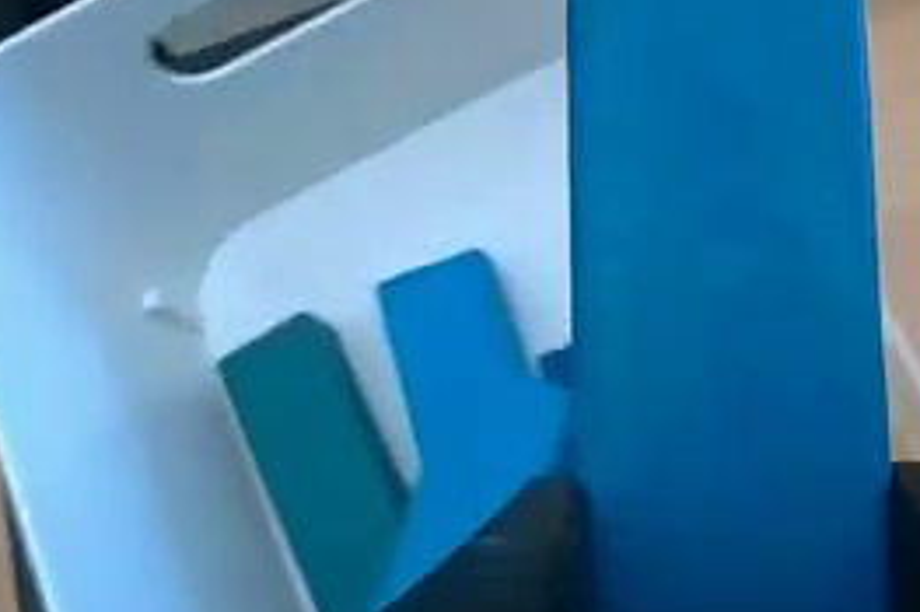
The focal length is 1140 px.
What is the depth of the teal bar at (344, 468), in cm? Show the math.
Physical size ≈ 2.7 cm
Edge pixels: (270, 501), (385, 451)
Size in pixels = √((385 − 270)² + (501 − 451)²) = 125 px
Depth = focal length × physical size ÷ size in pixels = 1140 × 2.7 ÷ 125 = 24.6 cm
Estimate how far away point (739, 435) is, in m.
0.101
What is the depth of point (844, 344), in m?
0.101
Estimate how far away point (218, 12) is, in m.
0.222
